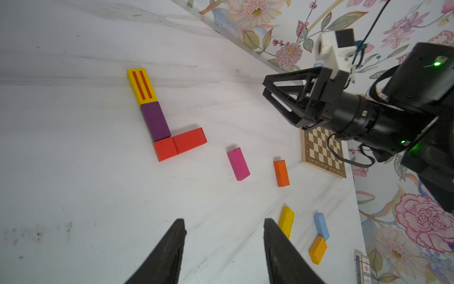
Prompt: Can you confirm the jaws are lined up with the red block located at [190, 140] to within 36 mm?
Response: No

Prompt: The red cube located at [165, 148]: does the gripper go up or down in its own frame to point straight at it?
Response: Down

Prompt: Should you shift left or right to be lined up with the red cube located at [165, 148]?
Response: Left

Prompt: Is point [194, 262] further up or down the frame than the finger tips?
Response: Down

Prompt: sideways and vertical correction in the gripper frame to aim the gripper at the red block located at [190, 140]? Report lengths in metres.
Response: Left by 0.061 m, down by 0.044 m

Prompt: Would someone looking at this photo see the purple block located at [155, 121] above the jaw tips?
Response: Yes

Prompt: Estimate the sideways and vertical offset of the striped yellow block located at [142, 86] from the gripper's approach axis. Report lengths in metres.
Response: Left by 0.136 m, up by 0.042 m

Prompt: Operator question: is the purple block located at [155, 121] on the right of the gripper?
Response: No

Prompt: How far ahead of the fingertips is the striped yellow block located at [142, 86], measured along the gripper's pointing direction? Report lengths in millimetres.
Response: 207 mm

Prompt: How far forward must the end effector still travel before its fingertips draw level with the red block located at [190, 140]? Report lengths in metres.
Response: 0.191 m

